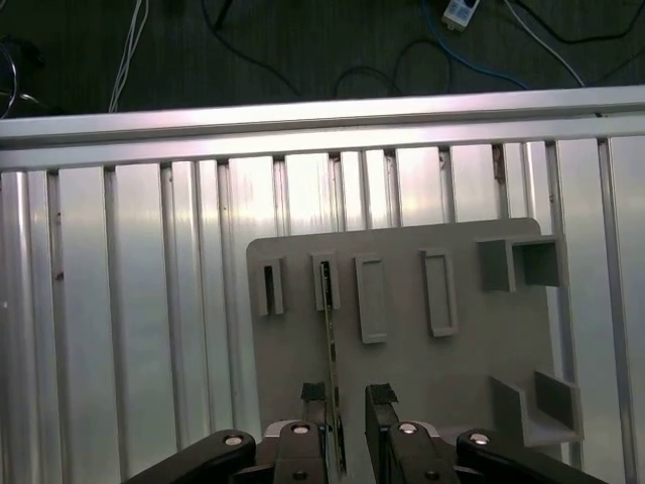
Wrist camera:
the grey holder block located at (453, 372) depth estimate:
27 centimetres
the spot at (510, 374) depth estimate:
28 centimetres
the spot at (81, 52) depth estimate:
112 centimetres
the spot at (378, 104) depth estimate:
29 centimetres
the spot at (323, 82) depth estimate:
113 centimetres
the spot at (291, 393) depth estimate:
27 centimetres
